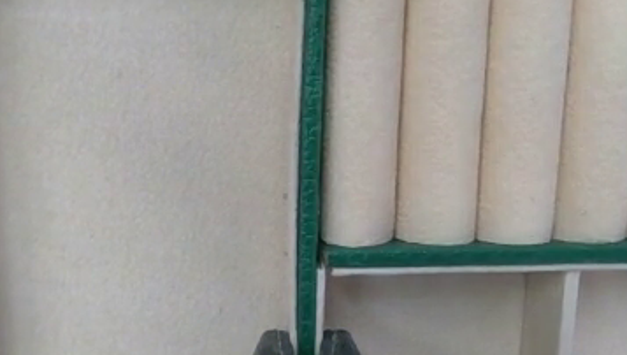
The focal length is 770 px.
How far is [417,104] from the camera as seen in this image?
5.31 inches

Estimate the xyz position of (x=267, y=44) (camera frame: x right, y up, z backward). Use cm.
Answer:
(-0.8, 2.4, -14.5)

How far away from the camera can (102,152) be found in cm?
14.3

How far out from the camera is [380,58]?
0.433 feet

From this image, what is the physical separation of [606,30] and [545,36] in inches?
0.44

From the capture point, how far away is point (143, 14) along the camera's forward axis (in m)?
0.14

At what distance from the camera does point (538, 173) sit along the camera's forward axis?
0.14 m

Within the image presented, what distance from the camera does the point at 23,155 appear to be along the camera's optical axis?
140 millimetres

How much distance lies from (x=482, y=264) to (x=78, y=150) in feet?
0.25

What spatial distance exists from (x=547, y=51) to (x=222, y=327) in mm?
79

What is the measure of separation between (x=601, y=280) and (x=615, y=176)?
0.03 meters

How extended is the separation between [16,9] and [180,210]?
4.5 cm

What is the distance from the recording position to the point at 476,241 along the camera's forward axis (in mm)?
138

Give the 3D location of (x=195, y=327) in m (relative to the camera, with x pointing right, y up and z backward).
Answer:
(-0.023, -0.030, -0.148)

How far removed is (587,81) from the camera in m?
0.14

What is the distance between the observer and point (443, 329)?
15.2 cm

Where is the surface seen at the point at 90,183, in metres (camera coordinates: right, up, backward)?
(-0.041, -0.001, -0.143)
